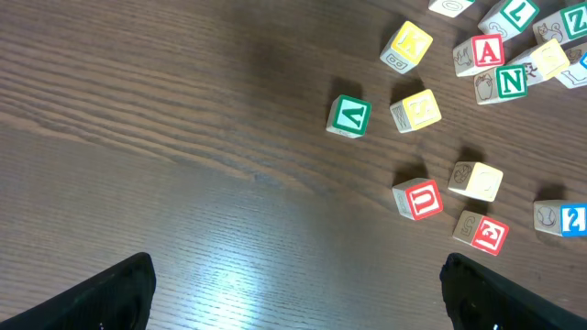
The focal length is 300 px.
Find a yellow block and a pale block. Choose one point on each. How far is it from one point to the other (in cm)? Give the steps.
Yellow block: at (413, 41), depth ≈ 26.6 cm
Pale block: at (349, 115), depth ≈ 26.3 cm
Offset in the image plane ≈ 8.8 cm
Depth offset = 26.6 - 26.3 = 0.3 cm
Distance = sqrt(offset in the image plane^2 + depth offset^2) = sqrt(8.8^2 + 0.3^2) = 8.8 cm
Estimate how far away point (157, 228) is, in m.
0.28
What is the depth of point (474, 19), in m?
0.30
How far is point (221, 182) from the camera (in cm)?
28.6
